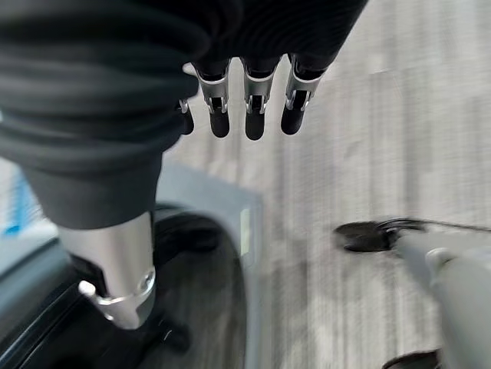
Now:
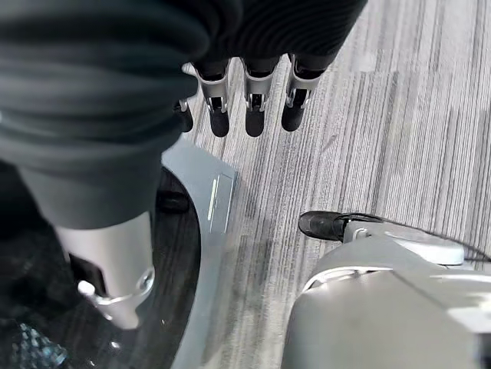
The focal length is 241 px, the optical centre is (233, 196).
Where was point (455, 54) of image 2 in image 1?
[466, 43]
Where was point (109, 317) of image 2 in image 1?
on the gripper
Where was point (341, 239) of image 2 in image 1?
[386, 252]
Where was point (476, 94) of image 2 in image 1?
out of view
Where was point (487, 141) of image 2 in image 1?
out of view
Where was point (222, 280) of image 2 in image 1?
[260, 312]
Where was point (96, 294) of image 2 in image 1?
on the gripper
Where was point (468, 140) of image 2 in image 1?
out of view
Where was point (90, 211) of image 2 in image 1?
on the gripper
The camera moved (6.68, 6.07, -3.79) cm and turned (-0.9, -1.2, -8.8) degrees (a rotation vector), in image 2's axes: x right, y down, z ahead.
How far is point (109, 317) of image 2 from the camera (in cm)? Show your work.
In image 1: it moves with the camera, so can't triangulate
Estimated depth: about 7.9 cm
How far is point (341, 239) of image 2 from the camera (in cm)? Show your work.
In image 1: (386, 252)
Lens distortion: small
Corrected for the turn = (386, 252) rotated by (0.9, 1.2, 8.8) degrees = (382, 272)
Disparity in x = 382 - 341 = 41 px
Pixels from centre = 382 - 233 = 149 px
Depth = (focal length * move right - pixels from centre * move ahead) / disparity = (241 * 6.68 - 149 * (-3.79)) / 41 = (1609.88 - (-564.71)) / 41 = 2174.59 / 41 = 53.0 cm
